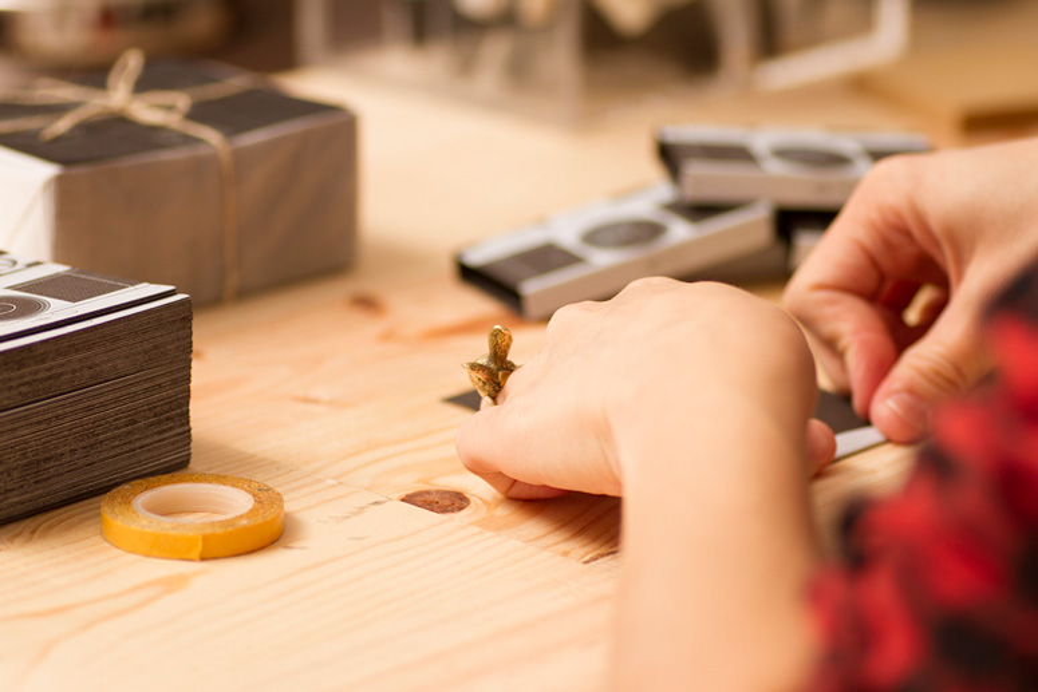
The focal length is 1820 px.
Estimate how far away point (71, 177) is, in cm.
67.0
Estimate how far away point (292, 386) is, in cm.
66.3
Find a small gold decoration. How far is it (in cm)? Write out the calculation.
Pixel: (492, 364)
Edge pixels: (481, 395), (504, 328)
Size in the image = sqrt((504 - 481)^2 + (395 - 328)^2) = 71 px
True size: about 2.2 cm
Depth = focal length * true size / size in the image = 1820 * 2.2 / 71 = 56.4 cm
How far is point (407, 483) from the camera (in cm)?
58.4
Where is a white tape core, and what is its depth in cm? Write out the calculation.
Pixel: (193, 502)
Edge pixels: (133, 503), (253, 502)
Size in the image = sqrt((253 - 133)^2 + (503 - 502)^2) = 120 px
True size: about 3.6 cm
Depth = focal length * true size / size in the image = 1820 * 3.6 / 120 = 54.6 cm
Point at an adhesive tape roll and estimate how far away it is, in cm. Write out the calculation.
Pixel: (182, 532)
Edge pixels: (101, 517), (284, 514)
Size in the image = sqrt((284 - 101)^2 + (517 - 514)^2) = 183 px
True size: about 5.4 cm
Depth = focal length * true size / size in the image = 1820 * 5.4 / 183 = 53.7 cm
